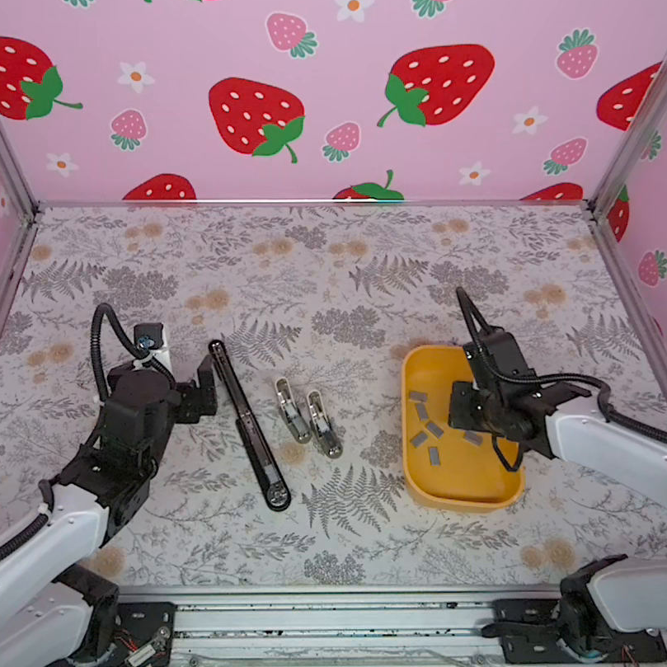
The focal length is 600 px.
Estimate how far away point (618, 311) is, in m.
1.085
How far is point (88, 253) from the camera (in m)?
1.160
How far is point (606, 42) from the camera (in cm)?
100.8
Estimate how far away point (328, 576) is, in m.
0.802
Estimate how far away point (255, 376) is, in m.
0.990
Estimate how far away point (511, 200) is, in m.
1.271
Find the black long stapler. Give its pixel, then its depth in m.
(277, 496), 0.851 m
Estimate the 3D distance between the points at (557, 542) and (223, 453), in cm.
48.6
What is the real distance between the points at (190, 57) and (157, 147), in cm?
21.2
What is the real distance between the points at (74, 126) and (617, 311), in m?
1.048
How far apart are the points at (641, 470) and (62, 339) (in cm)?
86.5
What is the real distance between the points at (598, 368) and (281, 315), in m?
0.540
